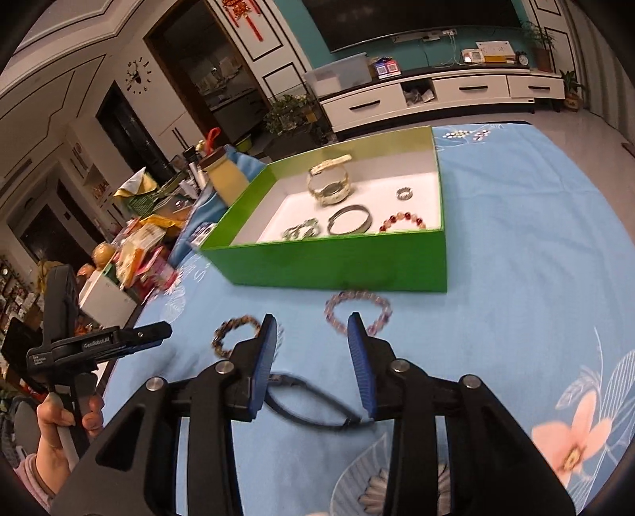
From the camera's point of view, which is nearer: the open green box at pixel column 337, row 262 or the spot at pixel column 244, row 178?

The open green box at pixel column 337, row 262.

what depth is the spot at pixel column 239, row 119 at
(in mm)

2934 mm.

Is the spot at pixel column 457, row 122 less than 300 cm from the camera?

Yes.

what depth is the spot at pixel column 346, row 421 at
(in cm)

15.3 cm.

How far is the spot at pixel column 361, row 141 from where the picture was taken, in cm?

30.9 cm.

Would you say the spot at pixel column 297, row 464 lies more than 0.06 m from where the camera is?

Yes.

